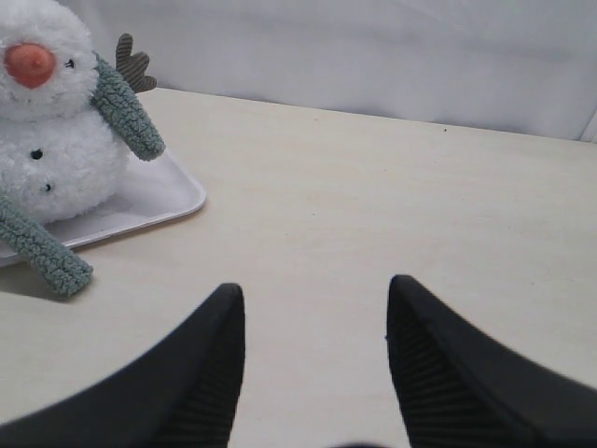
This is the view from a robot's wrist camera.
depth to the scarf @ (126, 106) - 38.2 cm
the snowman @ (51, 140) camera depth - 35.7 cm
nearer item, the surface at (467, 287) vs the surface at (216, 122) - The surface at (467, 287)
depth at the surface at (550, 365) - 33.7 cm
